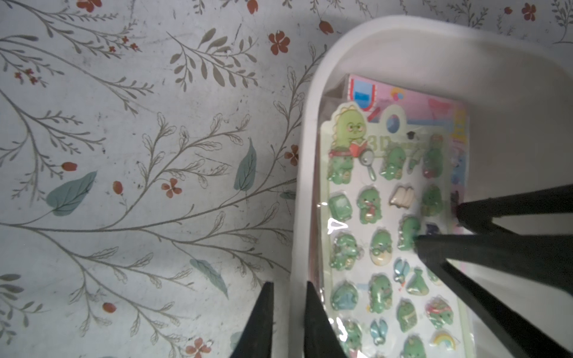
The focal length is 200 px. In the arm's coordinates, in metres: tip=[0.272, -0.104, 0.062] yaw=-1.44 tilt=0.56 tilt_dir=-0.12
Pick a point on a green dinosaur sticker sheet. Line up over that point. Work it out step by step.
Green dinosaur sticker sheet: at (394, 312)
Spot straight below the gripper: (286, 292)
Offset right in the image ≈ 0.064 m
Offset up in the image ≈ -0.021 m
Image right, in the arm's axes = (cos(yaw), sin(yaw)) = (cos(-1.44), sin(-1.44)) = (0.130, -0.991)
Image up, in the arm's axes = (-sin(yaw), cos(yaw)) = (0.991, 0.130)
Move = offset right × image right + offset up × image up = 0.064 × (0.130, -0.991) + (-0.021) × (0.991, 0.130) = (-0.012, -0.066) m
Target = tip + move = (0.272, -0.104) + (-0.012, -0.066) = (0.260, -0.170) m
Distance to move = √((-0.012)² + (-0.066)²) = 0.067 m
Lined up already (within 0.02 m)? 0.067 ≥ 0.02, so no
